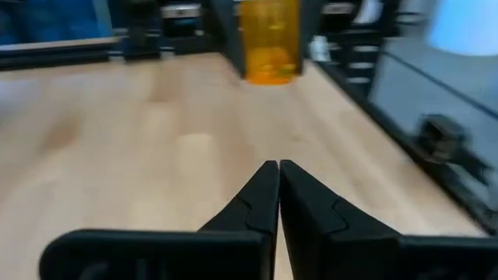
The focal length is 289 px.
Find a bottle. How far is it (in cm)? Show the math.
Position in the image: (268, 33)
Edges: (242, 35), (300, 35)
Apparent size = 300 - 242 = 58 px
Physical size ~ 4.2 cm
Distance from the camera = focal length * physical size / apparent size = 289 * 4.2 / 58 = 20.9 cm
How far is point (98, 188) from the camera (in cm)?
32.0
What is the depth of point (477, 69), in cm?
260.6
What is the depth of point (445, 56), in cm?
287.9
